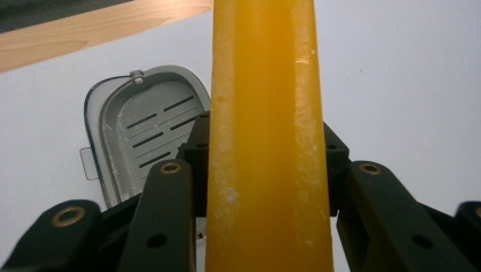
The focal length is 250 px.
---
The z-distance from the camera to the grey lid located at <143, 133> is 7.1 inches.
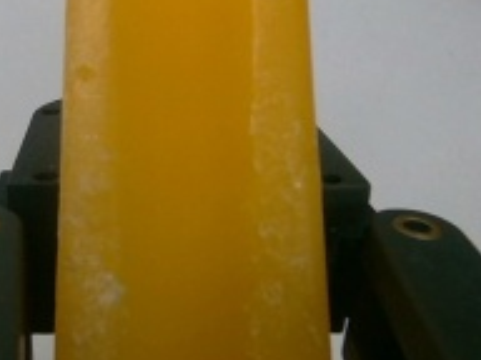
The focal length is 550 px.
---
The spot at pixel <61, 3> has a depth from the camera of 9.6 inches.
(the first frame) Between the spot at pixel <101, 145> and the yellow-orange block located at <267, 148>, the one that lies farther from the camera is the spot at pixel <101, 145>.
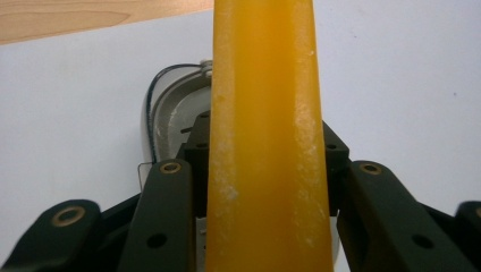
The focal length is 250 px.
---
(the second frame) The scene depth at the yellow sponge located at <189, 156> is 2.9 inches.
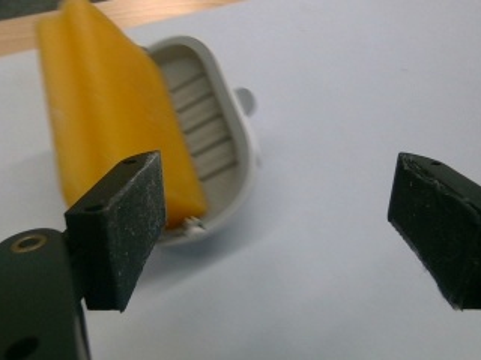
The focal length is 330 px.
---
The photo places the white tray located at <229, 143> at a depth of 7.7 inches.
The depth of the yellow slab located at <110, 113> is 5.7 inches.
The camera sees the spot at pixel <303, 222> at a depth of 8.6 inches.
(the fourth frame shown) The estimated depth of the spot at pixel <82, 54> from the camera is 6.0 inches.
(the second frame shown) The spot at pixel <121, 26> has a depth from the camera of 2.9 inches.
